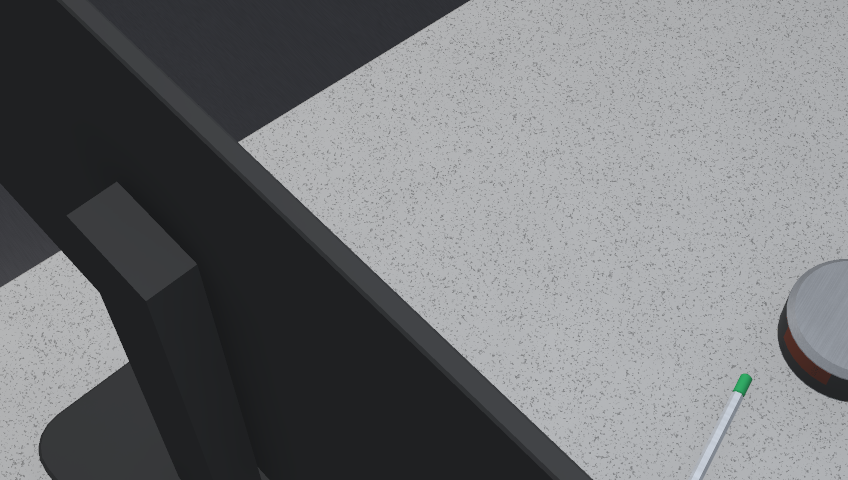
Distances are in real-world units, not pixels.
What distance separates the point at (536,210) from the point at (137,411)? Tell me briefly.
11.3 inches or so.

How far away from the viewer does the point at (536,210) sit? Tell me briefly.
Looks like 34.4 inches.

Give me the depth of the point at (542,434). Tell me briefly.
Estimated at 14.4 inches.

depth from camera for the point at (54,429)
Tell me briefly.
Estimated at 30.8 inches.

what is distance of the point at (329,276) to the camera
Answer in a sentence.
Its depth is about 16.0 inches.

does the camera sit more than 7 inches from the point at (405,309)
Yes

